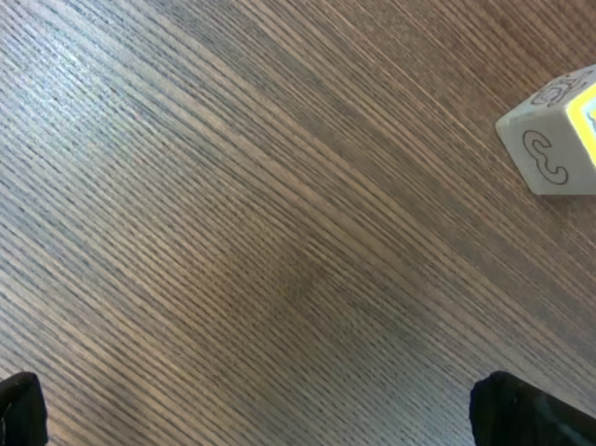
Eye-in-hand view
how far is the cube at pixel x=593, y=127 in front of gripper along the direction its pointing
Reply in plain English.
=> Along the gripper's pointing direction, the cube at pixel x=593, y=127 lies ahead of the fingertips by 55 mm.
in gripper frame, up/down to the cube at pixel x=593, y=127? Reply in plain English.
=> For the arm to point straight at the cube at pixel x=593, y=127, its up/down shift in the gripper's own frame is 45 mm up.
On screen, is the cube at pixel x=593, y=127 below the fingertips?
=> No.
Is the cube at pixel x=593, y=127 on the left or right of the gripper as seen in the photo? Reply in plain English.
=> Relative to the gripper, the cube at pixel x=593, y=127 is on the right.
